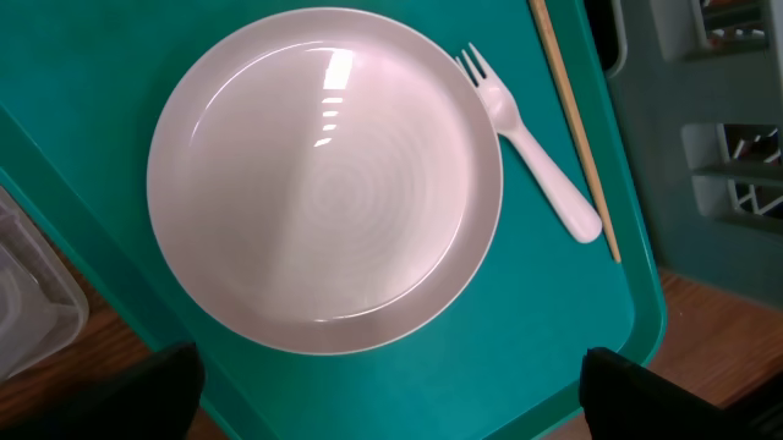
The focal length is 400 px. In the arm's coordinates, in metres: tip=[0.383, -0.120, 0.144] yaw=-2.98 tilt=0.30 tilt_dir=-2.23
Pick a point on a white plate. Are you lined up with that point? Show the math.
White plate: pixel (324, 171)
Going straight down, the gripper lands at: (335, 217)
Error right in the image ~ -0.006 m
Error up in the image ~ 0.027 m
Image right, in the arm's axes = (cos(yaw), sin(yaw)) = (cos(-2.98), sin(-2.98)) = (-0.987, -0.161)
Image up, in the arm's axes = (-sin(yaw), cos(yaw)) = (0.161, -0.987)
Move = error right * image right + error up * image up = -0.006 * (-0.987, -0.161) + 0.027 * (0.161, -0.987) = (0.010, -0.026) m
Target = tip + move = (0.383, -0.120) + (0.010, -0.026) = (0.393, -0.146) m
Length of the move = sqrt(0.010**2 + (-0.026)**2) = 0.028 m
Lined up (within 0.02 m)? 0.028 >= 0.02, so no
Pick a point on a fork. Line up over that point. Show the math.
Fork: pixel (578, 214)
Going straight down, the gripper lands at: (335, 217)
Error right in the image ~ 0.159 m
Error up in the image ~ -0.004 m
Image right, in the arm's axes = (cos(yaw), sin(yaw)) = (cos(-2.98), sin(-2.98)) = (-0.987, -0.161)
Image up, in the arm's axes = (-sin(yaw), cos(yaw)) = (0.161, -0.987)
Move = error right * image right + error up * image up = 0.159 * (-0.987, -0.161) + (-0.004) * (0.161, -0.987) = (-0.158, -0.022) m
Target = tip + move = (0.383, -0.120) + (-0.158, -0.022) = (0.225, -0.142) m
Length of the move = sqrt((-0.158)**2 + (-0.022)**2) = 0.160 m
Lined up to begin with (within 0.02 m)? 0.160 >= 0.02, so no
